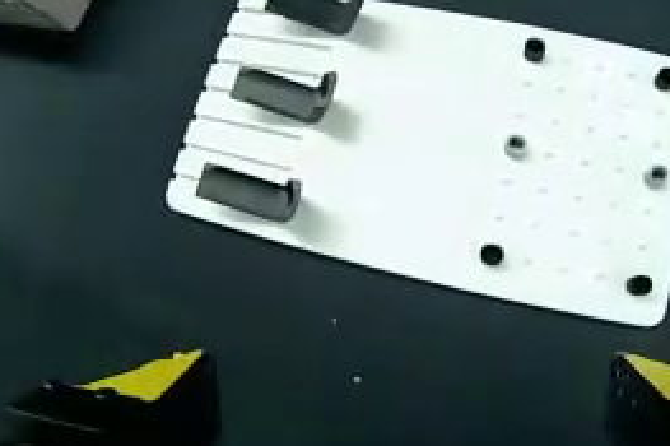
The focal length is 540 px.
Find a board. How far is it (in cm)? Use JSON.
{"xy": [584, 187], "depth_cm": 28.2}
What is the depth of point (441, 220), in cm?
28.8
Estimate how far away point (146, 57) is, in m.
0.35
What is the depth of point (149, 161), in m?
0.33
